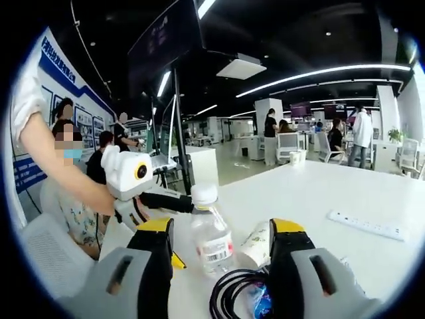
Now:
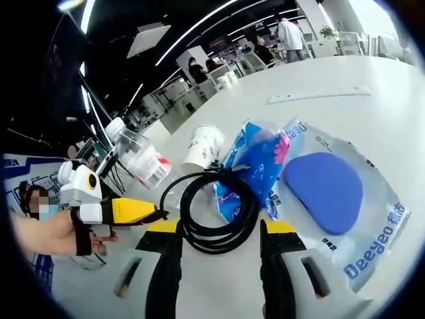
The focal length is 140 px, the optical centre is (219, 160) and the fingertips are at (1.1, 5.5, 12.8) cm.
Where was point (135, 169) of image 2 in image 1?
[203, 245]
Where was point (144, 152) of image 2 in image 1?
[221, 237]
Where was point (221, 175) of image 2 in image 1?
[267, 275]
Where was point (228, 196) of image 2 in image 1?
[263, 296]
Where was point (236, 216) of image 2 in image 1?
[261, 315]
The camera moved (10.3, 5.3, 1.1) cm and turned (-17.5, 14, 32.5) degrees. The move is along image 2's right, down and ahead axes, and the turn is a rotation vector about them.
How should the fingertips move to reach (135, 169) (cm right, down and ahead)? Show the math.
In image 1: (203, 245)
Lens distortion: too large to triangulate
Depth: about 16.8 cm
Right of the camera: about -11.6 cm
Down from the camera: about 1.2 cm
From the fingertips = (right, down, depth) - fingertips = (-11.6, 1.2, 16.8) - (1.1, 5.5, 12.8) = (-12.7, -4.3, 4.0) cm
If I closed now, would that point be between the fingertips? no
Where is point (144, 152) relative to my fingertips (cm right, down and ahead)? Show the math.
In image 1: (221, 237)
Lens distortion: too large to triangulate
Depth: about 17.1 cm
Right of the camera: about -10.3 cm
Down from the camera: about -1.1 cm
From the fingertips = (right, down, depth) - fingertips = (-10.3, -1.1, 17.1) - (1.1, 5.5, 12.8) = (-11.4, -6.6, 4.3) cm
If I closed now, would that point be between the fingertips? no
